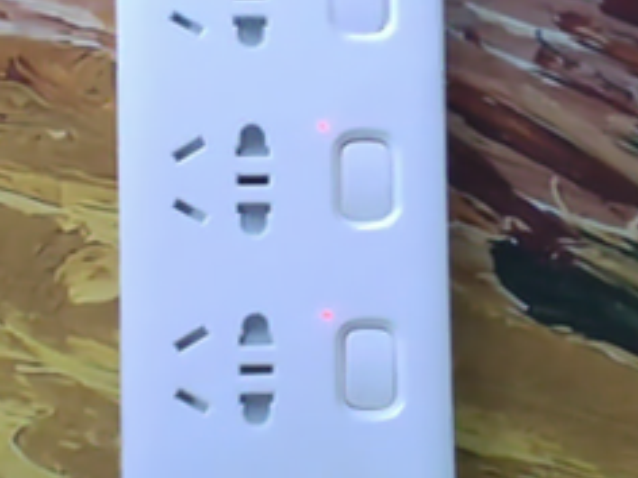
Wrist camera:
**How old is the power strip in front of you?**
I can't tell its age from the photo.

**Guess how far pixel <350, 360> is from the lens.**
Around 27.2 centimetres.

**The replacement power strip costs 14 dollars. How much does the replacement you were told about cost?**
14 dollars.

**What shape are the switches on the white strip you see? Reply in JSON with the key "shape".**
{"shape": "rounded rectangle"}

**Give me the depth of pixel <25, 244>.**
Close to 29.2 centimetres.

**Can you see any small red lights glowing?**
Yes, near the switches.

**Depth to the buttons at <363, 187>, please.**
I'd estimate 27.3 centimetres.

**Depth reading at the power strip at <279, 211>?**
27.0 centimetres.

